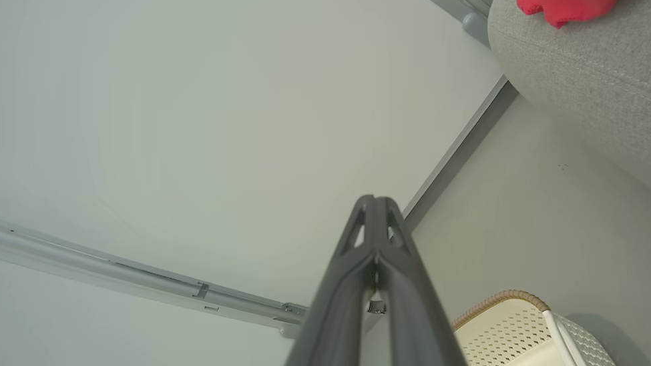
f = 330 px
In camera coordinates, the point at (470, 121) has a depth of 0.77 metres.
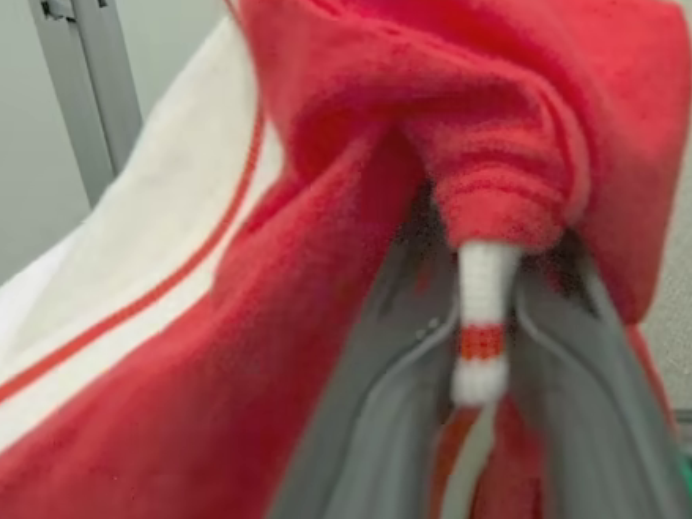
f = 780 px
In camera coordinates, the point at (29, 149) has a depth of 0.76 metres.
